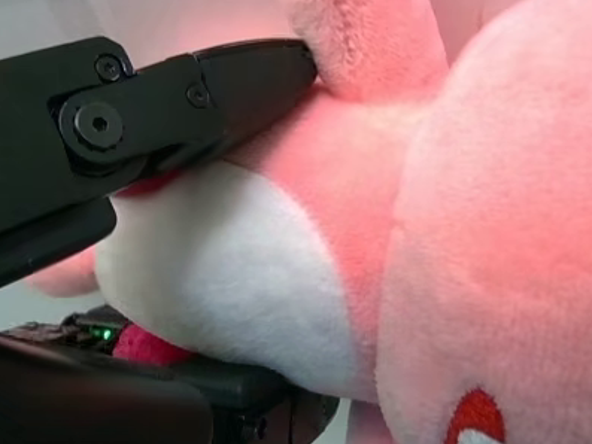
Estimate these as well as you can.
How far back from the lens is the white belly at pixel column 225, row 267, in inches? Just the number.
4.0

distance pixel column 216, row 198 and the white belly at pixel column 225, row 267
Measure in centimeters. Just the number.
1.2

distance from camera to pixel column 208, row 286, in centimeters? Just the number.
10.4

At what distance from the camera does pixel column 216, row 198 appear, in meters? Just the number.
0.102

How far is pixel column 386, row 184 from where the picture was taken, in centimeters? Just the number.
9.6

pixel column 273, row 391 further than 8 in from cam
Nope

